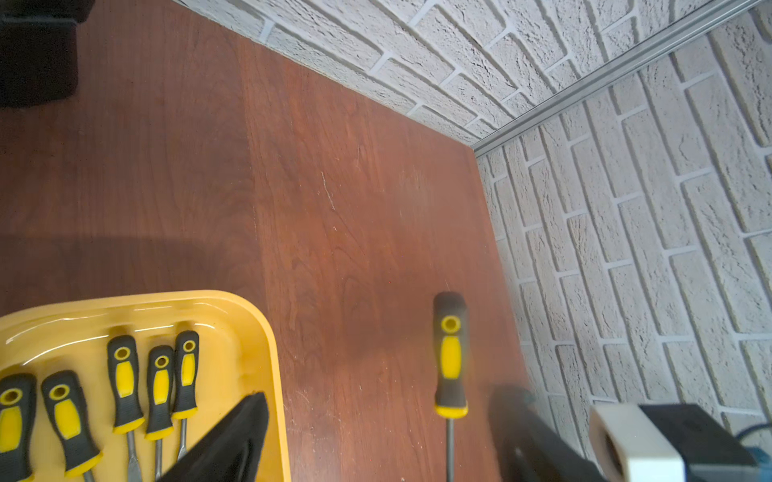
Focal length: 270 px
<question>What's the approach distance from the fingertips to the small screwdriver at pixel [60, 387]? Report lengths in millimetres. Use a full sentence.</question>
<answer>Counting only the direction the gripper points, the small screwdriver at pixel [60, 387] is ahead of the jaw tips by 56 millimetres.</answer>
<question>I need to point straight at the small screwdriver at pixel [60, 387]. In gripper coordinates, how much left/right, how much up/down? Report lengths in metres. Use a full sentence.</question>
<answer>To center the small screwdriver at pixel [60, 387] on the tool axis, the gripper moves 0.208 metres left and 0.066 metres down.</answer>
